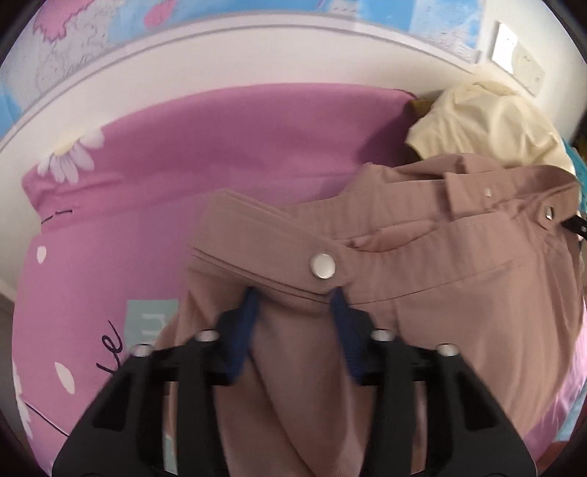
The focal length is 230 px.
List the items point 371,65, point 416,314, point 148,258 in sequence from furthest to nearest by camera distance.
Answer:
1. point 371,65
2. point 148,258
3. point 416,314

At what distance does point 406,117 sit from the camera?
0.245 meters

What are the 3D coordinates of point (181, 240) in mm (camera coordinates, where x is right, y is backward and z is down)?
(-95, -175, 3)

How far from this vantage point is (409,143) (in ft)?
0.656

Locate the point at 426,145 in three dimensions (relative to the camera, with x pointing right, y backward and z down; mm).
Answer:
(139, -192, -96)

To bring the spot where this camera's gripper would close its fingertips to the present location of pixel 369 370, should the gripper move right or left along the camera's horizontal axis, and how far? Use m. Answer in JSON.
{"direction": "right", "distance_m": 0.028}

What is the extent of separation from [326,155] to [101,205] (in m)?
0.308

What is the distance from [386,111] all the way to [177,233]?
10.89 inches

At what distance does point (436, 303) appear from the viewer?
0.115 m

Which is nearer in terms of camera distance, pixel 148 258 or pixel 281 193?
pixel 148 258

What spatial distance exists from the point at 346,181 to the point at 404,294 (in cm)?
13.5

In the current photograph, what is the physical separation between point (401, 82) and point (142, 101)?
320mm

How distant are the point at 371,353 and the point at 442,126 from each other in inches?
9.22

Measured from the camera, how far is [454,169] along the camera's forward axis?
0.170 metres

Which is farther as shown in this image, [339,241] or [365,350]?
[339,241]

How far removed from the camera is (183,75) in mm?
172

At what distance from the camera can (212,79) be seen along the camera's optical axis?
0.187 meters

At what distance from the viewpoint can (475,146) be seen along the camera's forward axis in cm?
17.2

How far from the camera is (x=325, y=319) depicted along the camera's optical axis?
120 mm

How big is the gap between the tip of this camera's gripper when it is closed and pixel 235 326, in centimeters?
4.9

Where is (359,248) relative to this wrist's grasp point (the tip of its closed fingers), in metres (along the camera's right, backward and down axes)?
(0.042, -0.007, -0.028)

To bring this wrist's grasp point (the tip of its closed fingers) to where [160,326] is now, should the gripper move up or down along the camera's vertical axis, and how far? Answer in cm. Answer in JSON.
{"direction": "down", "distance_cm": 3.0}

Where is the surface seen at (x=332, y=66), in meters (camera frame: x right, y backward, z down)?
(0.044, -0.198, -0.193)

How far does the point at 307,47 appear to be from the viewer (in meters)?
0.176

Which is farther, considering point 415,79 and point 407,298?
point 415,79

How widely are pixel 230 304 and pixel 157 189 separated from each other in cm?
20.6

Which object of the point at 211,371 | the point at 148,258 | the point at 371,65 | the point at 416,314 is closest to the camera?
the point at 211,371
